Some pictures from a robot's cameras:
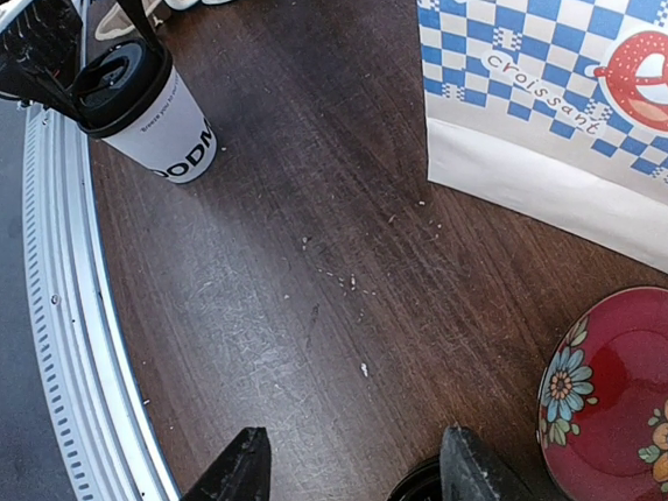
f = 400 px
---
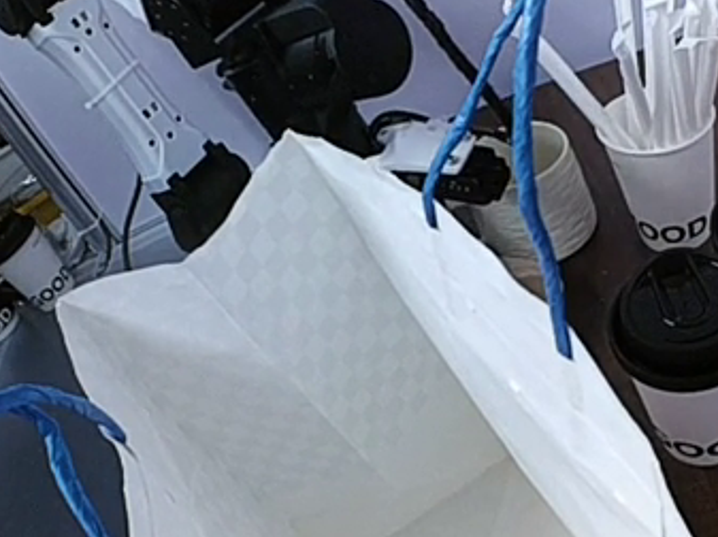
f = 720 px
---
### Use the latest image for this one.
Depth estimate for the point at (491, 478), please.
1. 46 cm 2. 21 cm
1

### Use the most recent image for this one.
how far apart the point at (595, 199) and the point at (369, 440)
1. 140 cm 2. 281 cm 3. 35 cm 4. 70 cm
3

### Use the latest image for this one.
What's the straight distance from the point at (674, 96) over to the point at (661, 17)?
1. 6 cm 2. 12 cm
1

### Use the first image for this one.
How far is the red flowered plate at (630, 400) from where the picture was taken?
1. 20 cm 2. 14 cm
1

